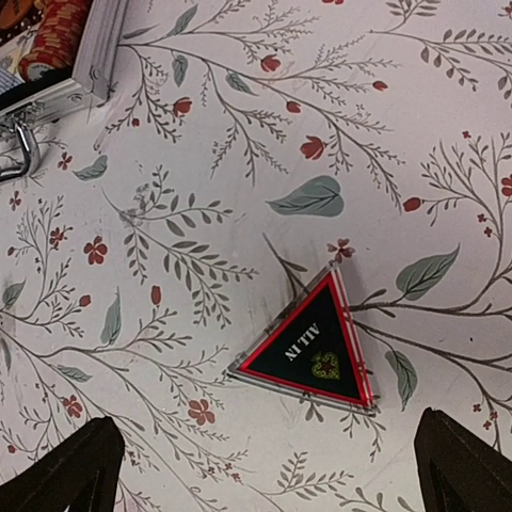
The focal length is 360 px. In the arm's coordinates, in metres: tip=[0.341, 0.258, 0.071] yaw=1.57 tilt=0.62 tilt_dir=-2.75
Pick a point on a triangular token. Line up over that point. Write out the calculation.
Triangular token: pixel (308, 352)
Spot straight below the gripper: (301, 390)
Offset right in the picture ≈ 0.003 m
Offset up in the picture ≈ 0.017 m
Picture right, in the arm's axes = (cos(yaw), sin(yaw)) = (cos(1.57), sin(1.57)) = (0.001, 1.000)
Picture up, in the arm's axes = (-sin(yaw), cos(yaw)) = (-1.000, 0.001)
Move = offset right * picture right + offset up * picture up = 0.003 * (0.001, 1.000) + 0.017 * (-1.000, 0.001) = (-0.017, 0.003) m
Target = tip + move = (0.341, 0.258) + (-0.017, 0.003) = (0.324, 0.261) m
Length of the move = sqrt((-0.017)^2 + 0.003^2) = 0.017 m
Lined up before the move (within 0.02 m)? 0.017 < 0.02, so yes
